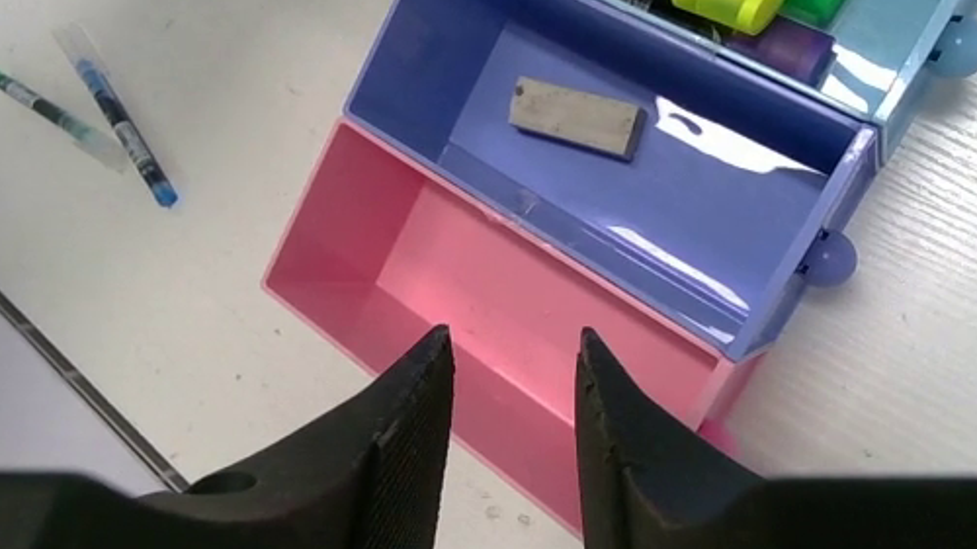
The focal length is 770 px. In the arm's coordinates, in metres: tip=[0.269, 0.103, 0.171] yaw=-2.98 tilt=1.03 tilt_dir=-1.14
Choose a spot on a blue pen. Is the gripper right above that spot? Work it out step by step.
Blue pen: pixel (73, 42)
Where the gripper would land: (699, 334)
Gap right in the picture ~ -0.377 m
Gap up in the picture ~ 0.172 m
Picture right, in the arm's axes = (cos(yaw), sin(yaw)) = (cos(-2.98), sin(-2.98)) = (-0.987, -0.161)
Picture up, in the arm's axes = (-sin(yaw), cos(yaw)) = (0.161, -0.987)
Move = gap right * picture right + gap up * picture up = -0.377 * (-0.987, -0.161) + 0.172 * (0.161, -0.987) = (0.400, -0.109) m
New position = tip + move = (0.269, 0.103) + (0.400, -0.109) = (0.669, -0.006) m
Distance to move = sqrt(0.400**2 + (-0.109)**2) = 0.415 m
Lined up (within 0.02 m)? 0.415 >= 0.02, so no
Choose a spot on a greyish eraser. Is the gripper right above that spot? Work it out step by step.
Greyish eraser: pixel (594, 122)
Where the gripper would land: (699, 334)
Gap right in the picture ~ -0.036 m
Gap up in the picture ~ 0.083 m
Picture right, in the arm's axes = (cos(yaw), sin(yaw)) = (cos(-2.98), sin(-2.98)) = (-0.987, -0.161)
Picture up, in the arm's axes = (-sin(yaw), cos(yaw)) = (0.161, -0.987)
Move = gap right * picture right + gap up * picture up = -0.036 * (-0.987, -0.161) + 0.083 * (0.161, -0.987) = (0.049, -0.076) m
New position = tip + move = (0.269, 0.103) + (0.049, -0.076) = (0.318, 0.027) m
Distance to move = sqrt(0.049**2 + (-0.076)**2) = 0.090 m
Lined up (within 0.02 m)? 0.090 >= 0.02, so no
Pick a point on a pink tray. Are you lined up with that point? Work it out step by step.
Pink tray: pixel (385, 256)
Where the gripper would land: (699, 334)
Gap right in the picture ~ -0.140 m
Gap up in the picture ~ 0.034 m
Picture right, in the arm's axes = (cos(yaw), sin(yaw)) = (cos(-2.98), sin(-2.98)) = (-0.987, -0.161)
Picture up, in the arm's axes = (-sin(yaw), cos(yaw)) = (0.161, -0.987)
Move = gap right * picture right + gap up * picture up = -0.140 * (-0.987, -0.161) + 0.034 * (0.161, -0.987) = (0.144, -0.011) m
New position = tip + move = (0.269, 0.103) + (0.144, -0.011) = (0.413, 0.092) m
Distance to move = sqrt(0.144**2 + (-0.011)**2) = 0.144 m
Lined up (within 0.02 m)? 0.144 >= 0.02, so no
